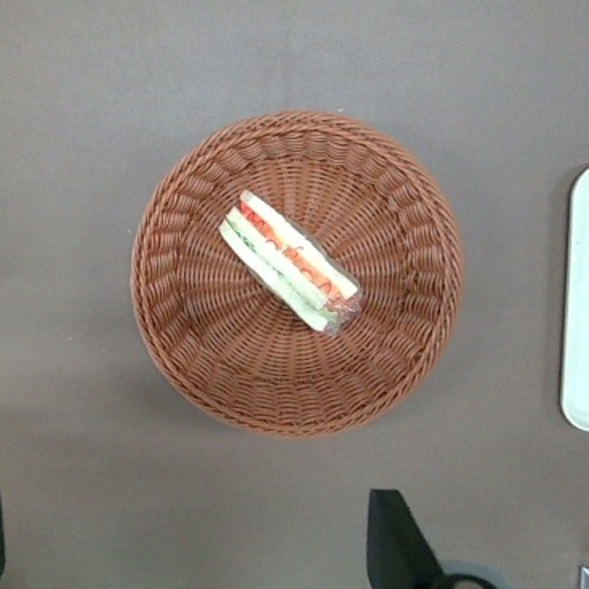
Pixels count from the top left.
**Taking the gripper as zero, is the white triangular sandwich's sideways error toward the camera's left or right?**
Right

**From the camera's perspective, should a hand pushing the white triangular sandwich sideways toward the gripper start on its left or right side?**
Right

